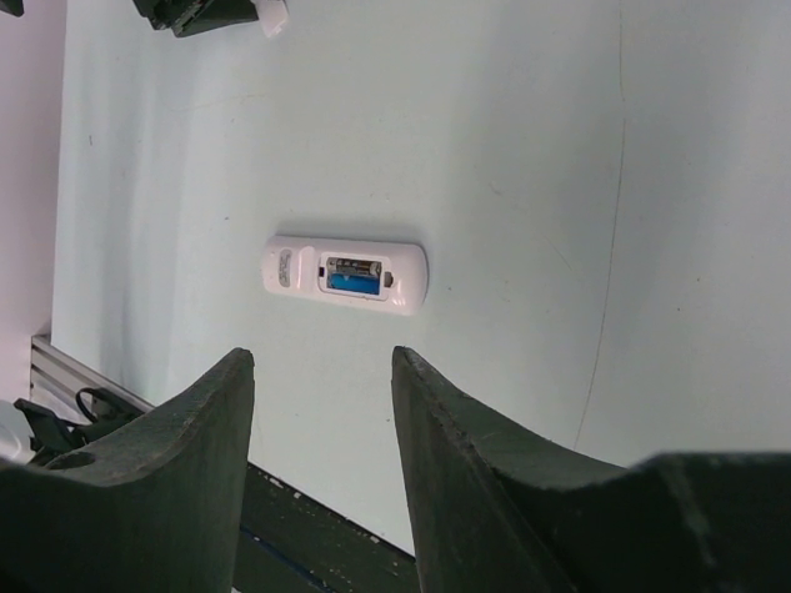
Please find the distance between the blue battery at (x=355, y=280) and the gripper's fingertips.
a: 54 inches
b: 8 inches
c: 15 inches
d: 29 inches

b

